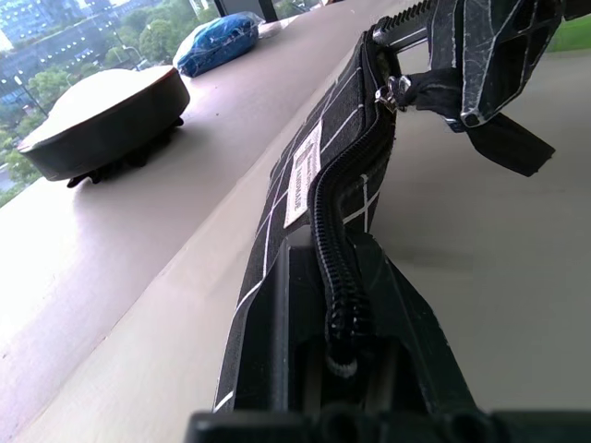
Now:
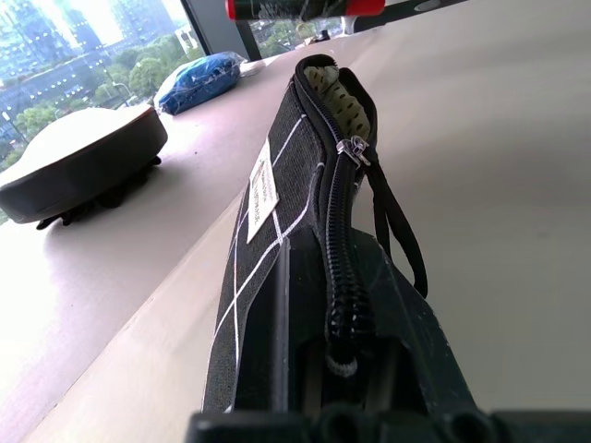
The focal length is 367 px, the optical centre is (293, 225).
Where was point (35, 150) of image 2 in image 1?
[62, 110]
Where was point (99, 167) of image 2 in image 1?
[126, 126]
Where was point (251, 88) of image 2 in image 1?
[270, 50]
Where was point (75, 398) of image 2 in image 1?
[121, 332]
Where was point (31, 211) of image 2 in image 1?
[64, 169]
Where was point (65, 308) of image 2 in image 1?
[102, 257]
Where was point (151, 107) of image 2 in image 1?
[174, 68]
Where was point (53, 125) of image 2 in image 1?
[76, 86]
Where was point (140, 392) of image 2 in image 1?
[181, 327]
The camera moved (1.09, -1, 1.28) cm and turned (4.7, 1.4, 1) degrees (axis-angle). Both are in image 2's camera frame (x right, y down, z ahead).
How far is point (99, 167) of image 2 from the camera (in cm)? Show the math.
In image 1: (126, 126)
Lens distortion: small
With the camera's turn undone = (126, 126) rotated by (-4.7, -1.4, -1) degrees = (117, 160)
Disparity in x = 117 - 99 = 18 px
Pixels from centre = 117 - 293 = -176 px
Depth = (focal length * move right - pixels from centre * move ahead) / disparity = (367 * 1.09 - (-176) * 1.28) / 18 = (400.03 - (-225.28)) / 18 = 625.31 / 18 = 34.7 cm
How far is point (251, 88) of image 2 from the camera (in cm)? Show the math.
In image 1: (270, 50)
Lens distortion: small
With the camera's turn undone = (270, 50) rotated by (-4.7, -1.4, -1) degrees = (259, 86)
Disparity in x = 259 - 251 = 8 px, too small to triangulate
Depth by eye ~ 58.7 cm
